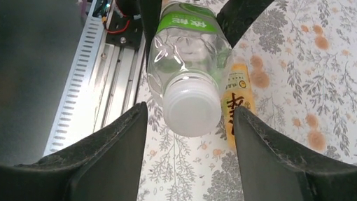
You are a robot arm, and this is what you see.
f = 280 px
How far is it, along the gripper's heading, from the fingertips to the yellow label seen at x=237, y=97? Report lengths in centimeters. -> 21.9 centimeters ahead.
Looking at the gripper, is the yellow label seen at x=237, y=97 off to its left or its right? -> Confirmed: right.
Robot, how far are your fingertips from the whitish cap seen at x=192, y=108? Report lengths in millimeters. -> Something like 2 millimeters.
